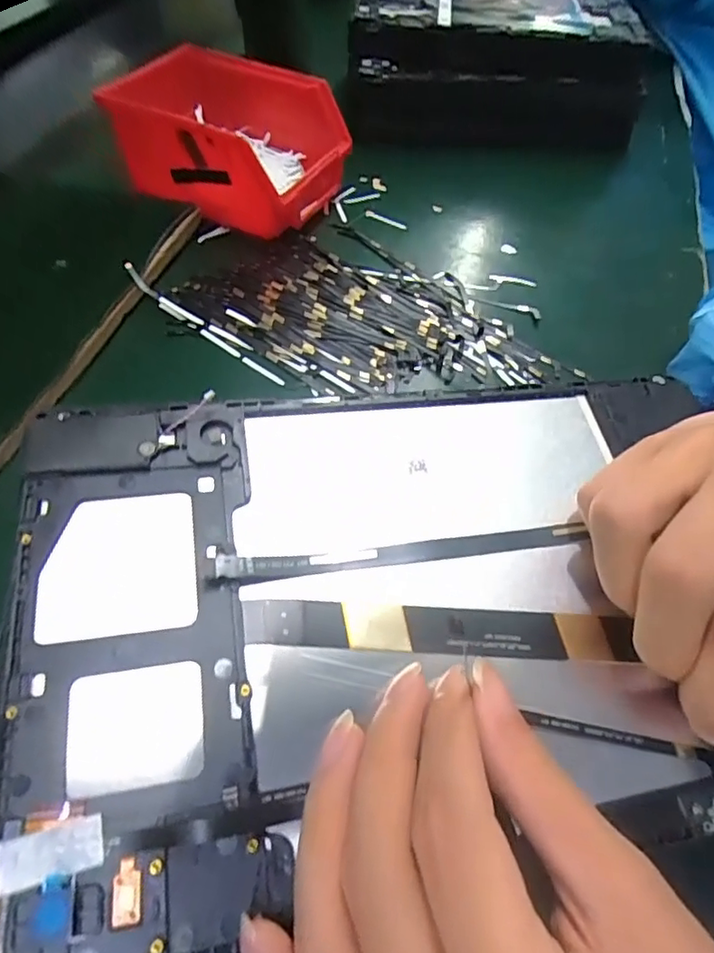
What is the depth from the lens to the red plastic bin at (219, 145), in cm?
40.6
